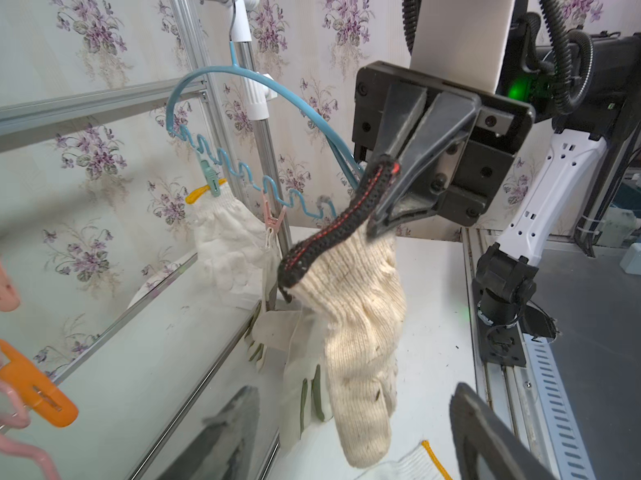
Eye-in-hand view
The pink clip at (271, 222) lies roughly 14.0 inches from the fingertips.
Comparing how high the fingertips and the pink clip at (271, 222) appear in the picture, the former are lower.
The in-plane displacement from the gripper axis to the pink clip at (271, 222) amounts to 5.0 inches to the left and 3.0 inches down.
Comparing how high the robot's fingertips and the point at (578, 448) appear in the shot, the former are higher.
